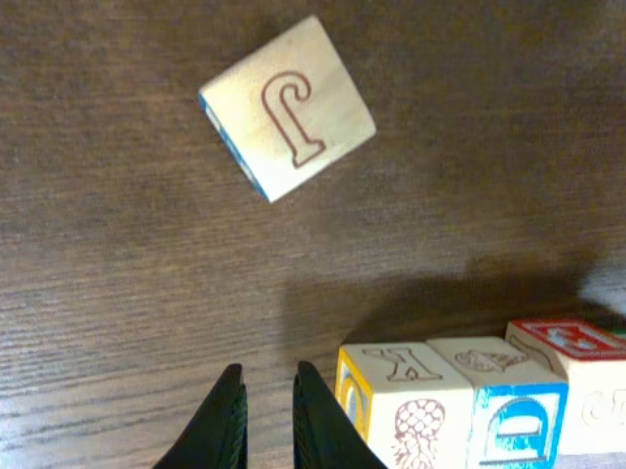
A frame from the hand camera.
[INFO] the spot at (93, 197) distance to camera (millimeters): 116
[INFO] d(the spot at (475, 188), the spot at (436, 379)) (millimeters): 63
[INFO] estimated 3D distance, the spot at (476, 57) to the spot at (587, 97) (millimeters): 43
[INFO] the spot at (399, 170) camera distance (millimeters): 137
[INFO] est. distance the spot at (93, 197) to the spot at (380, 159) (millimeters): 86
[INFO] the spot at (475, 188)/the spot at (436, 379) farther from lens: spot at (475, 188)
